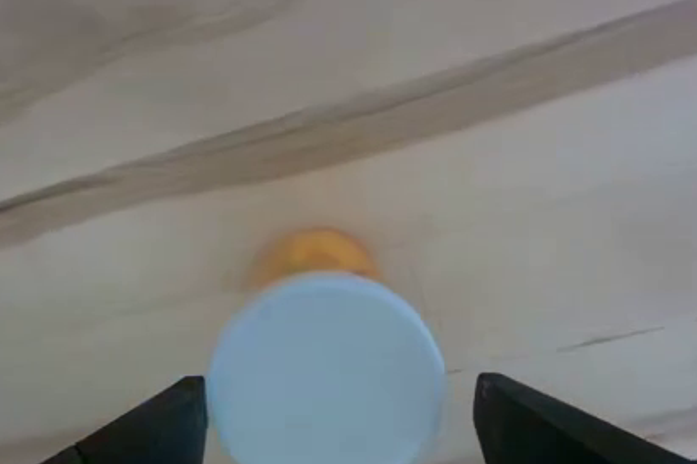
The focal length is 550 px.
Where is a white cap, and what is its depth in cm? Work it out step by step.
Position in the image: (324, 381)
Opposite edges: (207, 384), (445, 384)
Apparent size = 445 - 207 = 238 px
True size ≈ 4.3 cm
Distance = focal length · true size / apparent size = 550 · 4.3 / 238 = 9.9 cm
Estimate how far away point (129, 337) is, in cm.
16.9
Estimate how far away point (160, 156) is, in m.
0.151
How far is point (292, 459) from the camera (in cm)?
10.2
